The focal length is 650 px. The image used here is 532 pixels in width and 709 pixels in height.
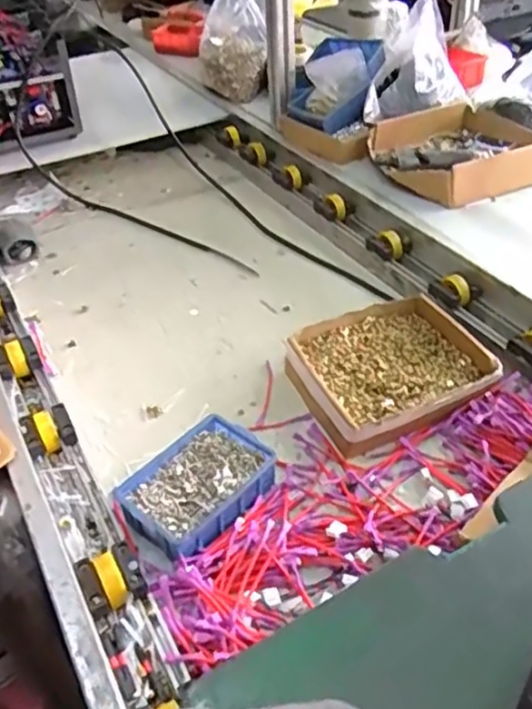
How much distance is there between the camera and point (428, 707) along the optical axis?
460 mm

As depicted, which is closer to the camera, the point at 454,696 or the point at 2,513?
the point at 454,696

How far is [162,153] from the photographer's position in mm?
1393

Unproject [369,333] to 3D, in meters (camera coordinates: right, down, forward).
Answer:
(0.137, -0.028, 0.856)

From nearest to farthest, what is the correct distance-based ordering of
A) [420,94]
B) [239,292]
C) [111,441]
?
[111,441] < [239,292] < [420,94]

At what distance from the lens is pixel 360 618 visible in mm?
506

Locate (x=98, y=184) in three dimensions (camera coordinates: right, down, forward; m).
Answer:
(-0.351, -0.356, 1.355)

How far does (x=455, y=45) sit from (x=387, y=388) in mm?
877

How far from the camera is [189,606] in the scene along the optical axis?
599mm

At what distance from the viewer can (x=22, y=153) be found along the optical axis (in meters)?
1.289

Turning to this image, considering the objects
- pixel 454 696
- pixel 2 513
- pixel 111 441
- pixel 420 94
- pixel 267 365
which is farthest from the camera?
pixel 420 94

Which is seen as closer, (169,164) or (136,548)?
(136,548)

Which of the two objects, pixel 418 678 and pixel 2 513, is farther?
pixel 2 513

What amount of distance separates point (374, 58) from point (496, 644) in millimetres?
1096

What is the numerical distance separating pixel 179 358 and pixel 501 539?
497 mm

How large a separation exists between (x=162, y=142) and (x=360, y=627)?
112.8cm

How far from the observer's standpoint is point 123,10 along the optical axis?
2.004m

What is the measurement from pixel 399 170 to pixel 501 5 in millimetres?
1081

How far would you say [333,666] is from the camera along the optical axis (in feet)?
1.582

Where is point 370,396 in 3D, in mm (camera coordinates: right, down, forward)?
(124, 49, 767)

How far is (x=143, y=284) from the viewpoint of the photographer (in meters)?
1.056

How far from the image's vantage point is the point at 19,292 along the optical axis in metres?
1.027

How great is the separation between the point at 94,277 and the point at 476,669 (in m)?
0.814
